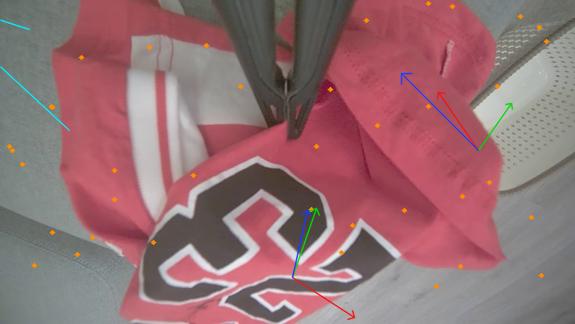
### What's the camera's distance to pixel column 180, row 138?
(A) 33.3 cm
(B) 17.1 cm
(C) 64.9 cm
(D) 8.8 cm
D

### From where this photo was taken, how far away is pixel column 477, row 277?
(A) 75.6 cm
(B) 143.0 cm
A

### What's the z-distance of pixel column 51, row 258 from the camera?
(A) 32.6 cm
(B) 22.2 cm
A

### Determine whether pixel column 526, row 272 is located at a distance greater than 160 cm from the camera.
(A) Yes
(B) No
B

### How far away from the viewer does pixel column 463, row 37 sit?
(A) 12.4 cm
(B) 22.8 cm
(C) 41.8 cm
A

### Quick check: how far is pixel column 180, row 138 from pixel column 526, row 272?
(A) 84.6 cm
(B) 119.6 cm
B

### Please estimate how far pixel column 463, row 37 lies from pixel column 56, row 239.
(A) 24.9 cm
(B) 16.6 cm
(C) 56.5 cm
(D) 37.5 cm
C

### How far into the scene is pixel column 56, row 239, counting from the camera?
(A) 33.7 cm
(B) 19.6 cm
A

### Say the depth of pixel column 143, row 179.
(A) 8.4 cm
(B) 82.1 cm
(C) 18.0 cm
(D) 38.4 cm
A

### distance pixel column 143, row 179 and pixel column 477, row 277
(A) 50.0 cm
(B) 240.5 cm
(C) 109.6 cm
C

